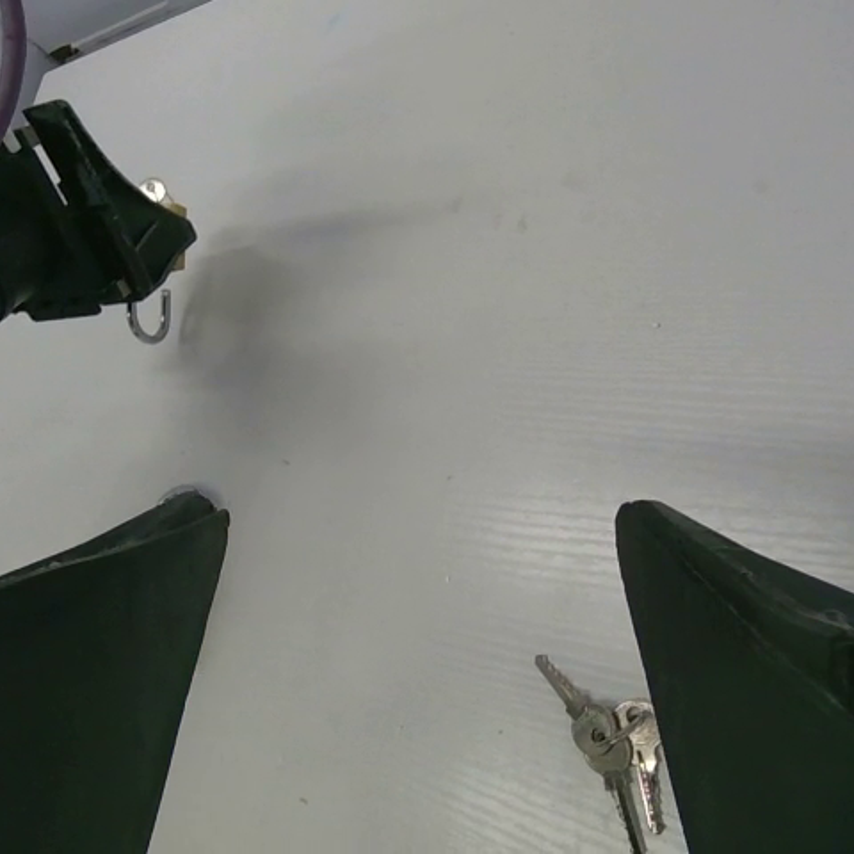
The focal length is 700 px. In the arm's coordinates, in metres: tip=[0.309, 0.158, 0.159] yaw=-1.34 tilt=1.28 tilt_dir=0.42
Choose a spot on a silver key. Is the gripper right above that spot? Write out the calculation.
Silver key: at (634, 712)
Spot straight below the gripper: (629, 586)
Offset right in the picture: about -0.002 m
Offset up in the picture: about -0.046 m
Picture right, in the arm's axes = (cos(yaw), sin(yaw)) = (cos(-1.34), sin(-1.34)) = (0.229, -0.973)
Picture up, in the arm's axes = (-sin(yaw), cos(yaw)) = (0.973, 0.229)
Move = offset right * picture right + offset up * picture up = -0.002 * (0.229, -0.973) + (-0.046) * (0.973, 0.229) = (-0.045, -0.009) m
Target = tip + move = (0.309, 0.158) + (-0.045, -0.009) = (0.264, 0.149) m
Length of the move = sqrt((-0.045)^2 + (-0.009)^2) = 0.046 m
Lined up (within 0.02 m)? 0.046 >= 0.02, so no
